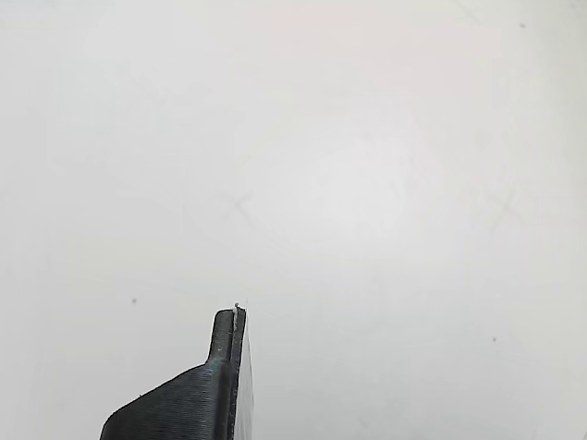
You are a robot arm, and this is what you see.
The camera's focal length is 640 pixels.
From the camera's viewpoint, the closer of point [100, 72] and point [201, 300] is point [201, 300].
Along the camera's viewing axis, point [429, 136] is 10 inches out.
From the lens, point [564, 309] is about 9 inches away.
From where the picture was taken, point [550, 412] is about 8 inches away.
